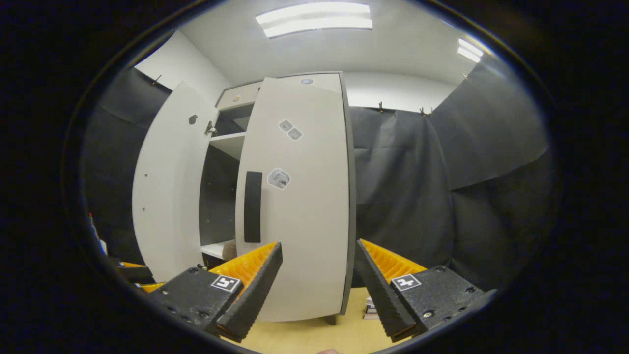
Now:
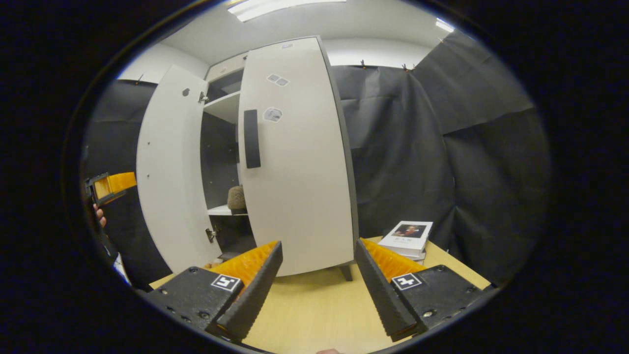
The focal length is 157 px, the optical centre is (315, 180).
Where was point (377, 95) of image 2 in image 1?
[390, 145]
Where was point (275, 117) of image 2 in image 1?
[282, 182]
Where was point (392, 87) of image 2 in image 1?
[407, 135]
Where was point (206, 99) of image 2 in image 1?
[214, 131]
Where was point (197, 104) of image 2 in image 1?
[203, 136]
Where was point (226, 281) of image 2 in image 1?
on the gripper
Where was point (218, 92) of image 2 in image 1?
[229, 123]
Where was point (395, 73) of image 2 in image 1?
[412, 119]
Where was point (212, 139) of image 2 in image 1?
[214, 176]
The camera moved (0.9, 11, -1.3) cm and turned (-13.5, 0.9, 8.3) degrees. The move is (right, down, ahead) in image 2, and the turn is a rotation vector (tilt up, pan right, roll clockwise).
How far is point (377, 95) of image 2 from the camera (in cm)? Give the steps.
Match in image 1: (390, 145)
Lens distortion: too large to triangulate
Depth by eye ≈ 82.0 cm
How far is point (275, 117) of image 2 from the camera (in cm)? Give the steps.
Match in image 1: (282, 182)
Lens distortion: too large to triangulate
Depth by eye ≈ 34.2 cm
